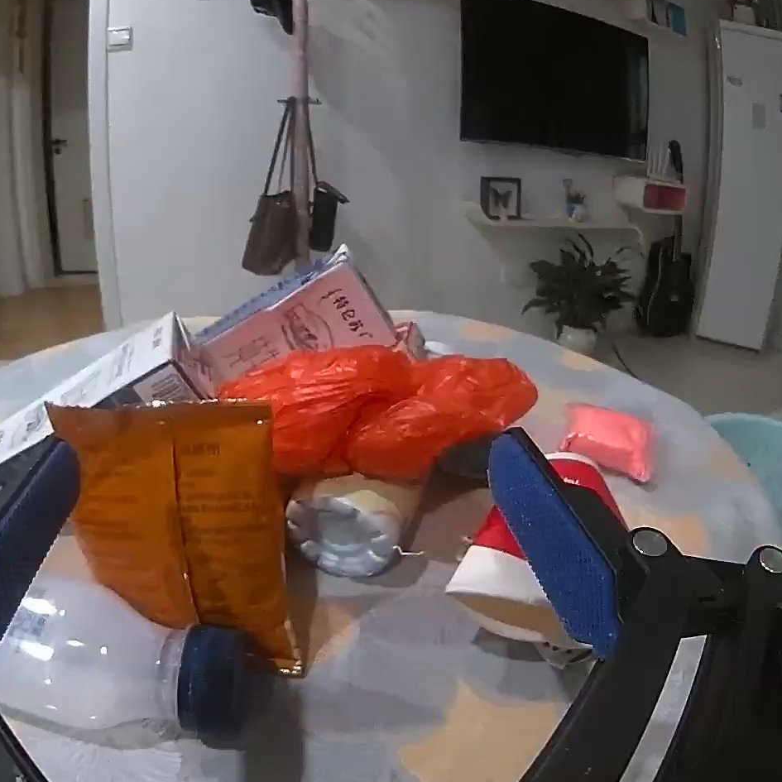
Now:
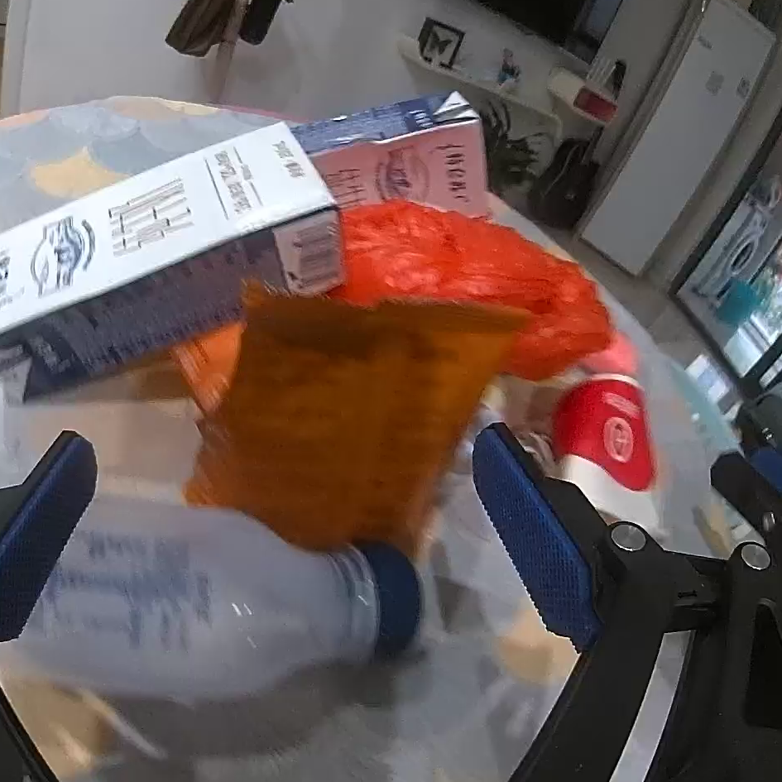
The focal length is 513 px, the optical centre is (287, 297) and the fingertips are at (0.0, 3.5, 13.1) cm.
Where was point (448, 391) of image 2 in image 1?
[219, 477]
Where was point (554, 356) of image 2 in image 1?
[403, 444]
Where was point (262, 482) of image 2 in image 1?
[106, 559]
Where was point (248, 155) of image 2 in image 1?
[138, 341]
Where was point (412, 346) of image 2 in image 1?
[178, 442]
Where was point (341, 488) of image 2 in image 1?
[165, 567]
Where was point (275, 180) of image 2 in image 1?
[144, 353]
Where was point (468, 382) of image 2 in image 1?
[235, 469]
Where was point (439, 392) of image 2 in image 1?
[212, 479]
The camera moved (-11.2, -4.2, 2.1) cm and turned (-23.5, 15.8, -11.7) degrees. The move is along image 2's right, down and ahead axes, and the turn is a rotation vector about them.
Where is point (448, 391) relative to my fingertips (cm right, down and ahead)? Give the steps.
Same point in image 1: (219, 477)
Lens distortion: small
Without the rotation = (219, 477) rotated by (23.5, -15.8, 11.7) degrees = (57, 232)
Parallax in x = 57 - 448 = -391 px
Pixels from centre = 57 - 287 = -230 px
Depth = (focal length * move right - pixels from centre * move ahead) / parallax = (513 * (-11.2) - (-230) * 2.1) / (-391) = (-5745.6 - (-483)) / (-391) = -5262.6 / (-391) = 13.5 cm
Right of the camera: about 4.4 cm
Down from the camera: about 2.6 cm
Offset = (right, down, depth) - fingertips = (4.4, 2.6, 13.5) - (0.0, 3.5, 13.1) = (4.4, -0.9, 0.4) cm
Between the fingers? maybe
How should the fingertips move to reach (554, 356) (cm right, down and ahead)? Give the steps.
Same point in image 1: (403, 444)
Lens distortion: too large to triangulate
Depth by eye: about 17.2 cm
Right of the camera: about 10.0 cm
Down from the camera: about 2.2 cm
Offset = (right, down, depth) - fingertips = (10.0, 2.2, 17.2) - (0.0, 3.5, 13.1) = (10.0, -1.3, 4.1) cm
Between the fingers? no
